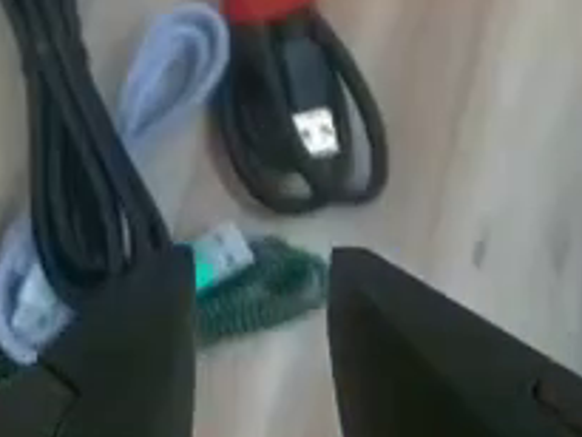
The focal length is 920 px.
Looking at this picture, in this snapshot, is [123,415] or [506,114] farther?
[506,114]

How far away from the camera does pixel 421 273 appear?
0.293m

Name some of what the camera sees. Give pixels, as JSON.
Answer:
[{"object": "cables", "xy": [114, 174]}]

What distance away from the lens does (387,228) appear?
0.291 m

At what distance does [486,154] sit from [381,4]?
58mm

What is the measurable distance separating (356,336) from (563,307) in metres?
0.223

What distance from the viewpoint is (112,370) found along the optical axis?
7.3cm

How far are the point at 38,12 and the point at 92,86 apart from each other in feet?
0.082

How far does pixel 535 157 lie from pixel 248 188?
3.80 inches

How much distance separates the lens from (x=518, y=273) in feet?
0.990

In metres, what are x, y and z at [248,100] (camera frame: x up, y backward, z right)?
(0.035, -0.270, -0.013)

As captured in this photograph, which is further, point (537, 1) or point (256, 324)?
point (537, 1)

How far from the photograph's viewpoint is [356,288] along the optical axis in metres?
0.097

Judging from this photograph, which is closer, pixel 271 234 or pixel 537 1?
pixel 271 234

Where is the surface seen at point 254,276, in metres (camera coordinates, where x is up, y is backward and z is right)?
(-0.016, -0.263, -0.011)

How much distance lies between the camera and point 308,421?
278mm

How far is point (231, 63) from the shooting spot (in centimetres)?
26.9

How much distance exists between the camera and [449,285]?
0.968 feet
